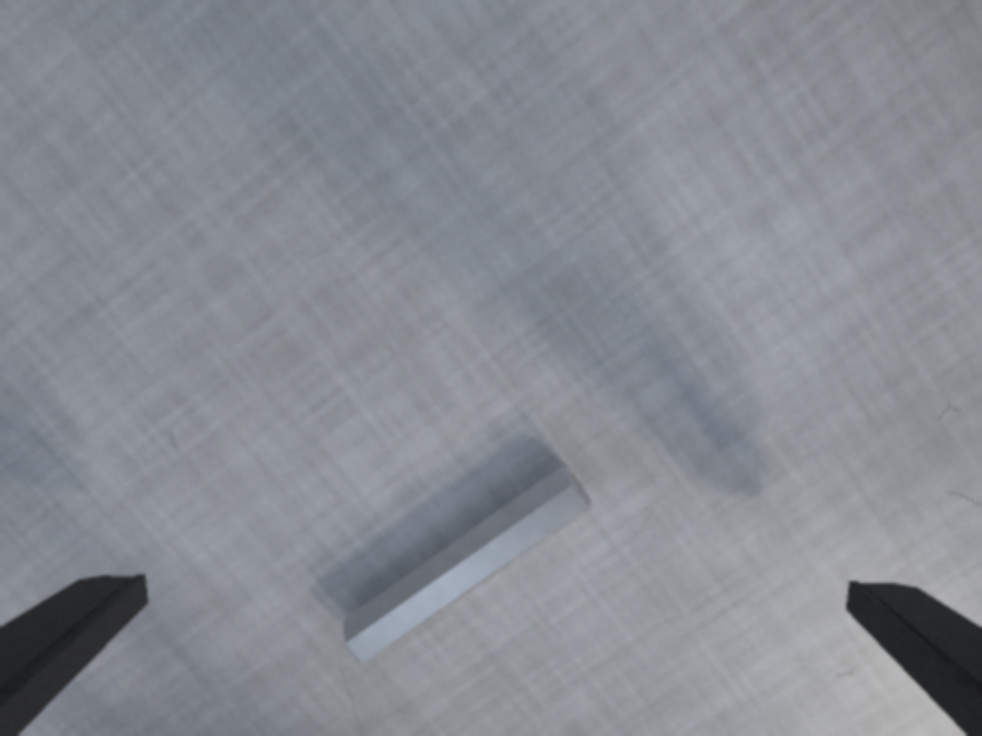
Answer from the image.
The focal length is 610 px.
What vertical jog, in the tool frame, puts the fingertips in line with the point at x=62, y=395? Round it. Up 1 in.
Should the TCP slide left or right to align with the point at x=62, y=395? Left.
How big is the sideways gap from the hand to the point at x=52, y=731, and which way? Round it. Left 3 in.
